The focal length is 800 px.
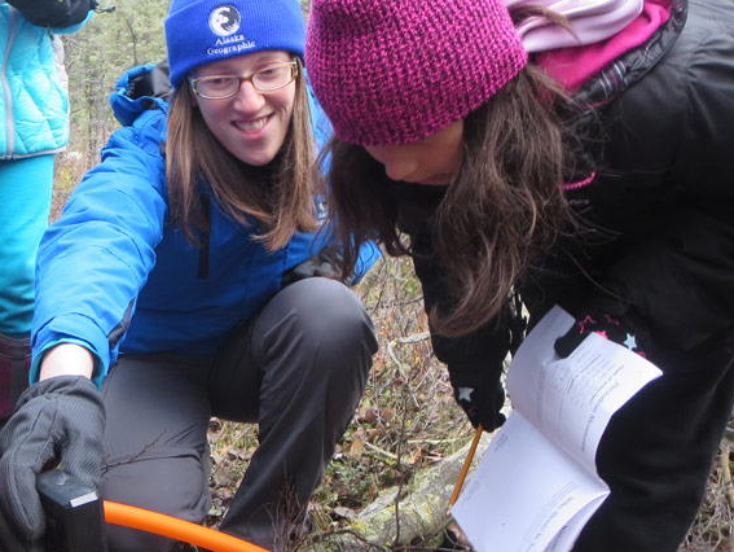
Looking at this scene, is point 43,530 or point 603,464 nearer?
point 43,530

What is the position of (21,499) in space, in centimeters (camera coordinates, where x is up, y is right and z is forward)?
(-37, -57, 132)

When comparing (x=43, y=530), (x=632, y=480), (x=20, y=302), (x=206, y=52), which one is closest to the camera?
(x=43, y=530)

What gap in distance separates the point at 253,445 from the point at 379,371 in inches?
29.0

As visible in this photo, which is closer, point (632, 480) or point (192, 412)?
point (632, 480)

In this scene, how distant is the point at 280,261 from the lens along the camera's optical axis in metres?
2.55

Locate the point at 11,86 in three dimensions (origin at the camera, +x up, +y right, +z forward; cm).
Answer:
(71, -133, 300)

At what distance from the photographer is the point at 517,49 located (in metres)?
1.44

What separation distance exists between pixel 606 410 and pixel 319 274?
4.00 ft

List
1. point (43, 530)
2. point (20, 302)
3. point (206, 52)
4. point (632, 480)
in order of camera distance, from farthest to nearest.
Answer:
1. point (20, 302)
2. point (206, 52)
3. point (632, 480)
4. point (43, 530)

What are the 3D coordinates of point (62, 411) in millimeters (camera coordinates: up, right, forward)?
(-250, -562, 1489)

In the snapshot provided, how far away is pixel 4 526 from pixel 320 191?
1.18 meters

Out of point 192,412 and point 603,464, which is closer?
point 603,464

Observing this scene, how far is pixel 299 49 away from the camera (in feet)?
7.80

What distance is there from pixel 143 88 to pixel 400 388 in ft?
5.58

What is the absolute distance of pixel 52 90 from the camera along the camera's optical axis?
3.17 m

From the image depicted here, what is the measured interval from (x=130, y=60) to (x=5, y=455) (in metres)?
13.2

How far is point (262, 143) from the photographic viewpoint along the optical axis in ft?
7.75

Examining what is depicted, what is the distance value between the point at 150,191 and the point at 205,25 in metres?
0.49

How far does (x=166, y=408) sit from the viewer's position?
2.47 m

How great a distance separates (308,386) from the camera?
230 centimetres

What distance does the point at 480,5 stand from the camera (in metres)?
1.38

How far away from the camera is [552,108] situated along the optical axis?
4.90 feet
